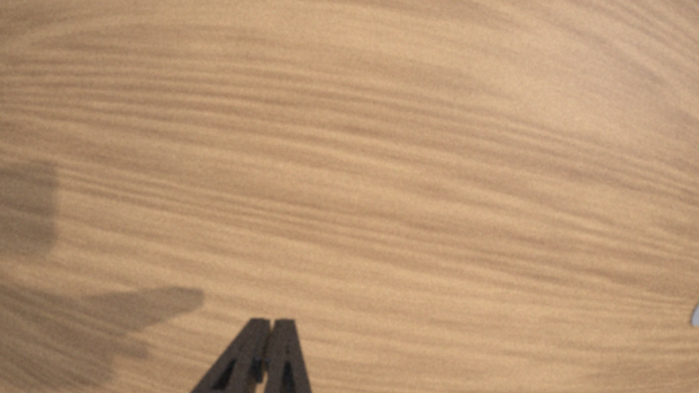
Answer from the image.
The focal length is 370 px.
Which is closer to the camera if you compare the spot at (600, 353) and the spot at (270, 164)? Answer in a sentence.
The spot at (270, 164) is nearer the lens.

Which is closer to the camera if you compare the spot at (493, 162) and the spot at (666, 325)? Answer in a sentence.
The spot at (493, 162) is nearer the lens.

What depth does the camera see the spot at (171, 168) at? Answer in a sentence.
I'd say 14.1 centimetres.

Distance of the spot at (430, 148) relative to the spot at (600, 353)? Tell me briefly.
Around 15.3 centimetres, point to point.

please estimate depth for the spot at (349, 256)
Answer in a sentence.
The depth is 14.9 centimetres.

In the actual world, the spot at (493, 162) is how far from the spot at (270, 164)? Tell me briefly.
Approximately 8.7 centimetres.

How long would a straight line from the spot at (349, 256) to the spot at (171, 168) be? Answer in a sentence.
I get 8.1 centimetres.

depth of the spot at (430, 148)
Tell me briefly.
Roughly 13.8 centimetres from the viewpoint.

